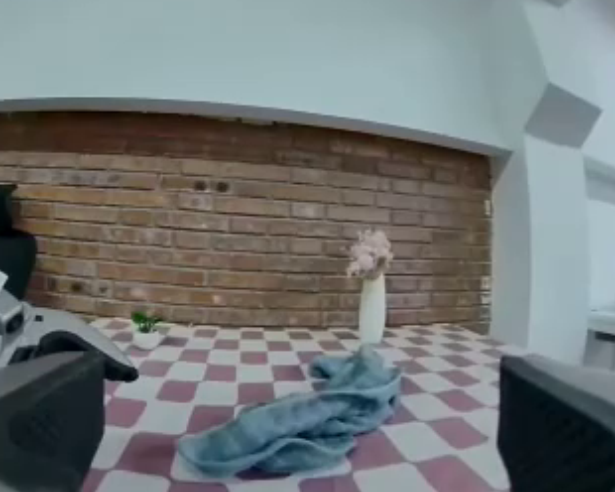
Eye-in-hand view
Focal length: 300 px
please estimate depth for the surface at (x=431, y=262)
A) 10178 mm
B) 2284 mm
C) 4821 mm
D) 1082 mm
D)
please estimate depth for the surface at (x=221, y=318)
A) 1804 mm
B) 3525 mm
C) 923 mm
C)
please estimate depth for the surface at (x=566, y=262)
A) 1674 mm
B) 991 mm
B)
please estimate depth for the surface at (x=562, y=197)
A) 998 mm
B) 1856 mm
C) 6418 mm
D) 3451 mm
A)
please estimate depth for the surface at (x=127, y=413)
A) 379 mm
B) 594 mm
A)
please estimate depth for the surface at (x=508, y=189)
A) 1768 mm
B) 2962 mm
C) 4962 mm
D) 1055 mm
D)
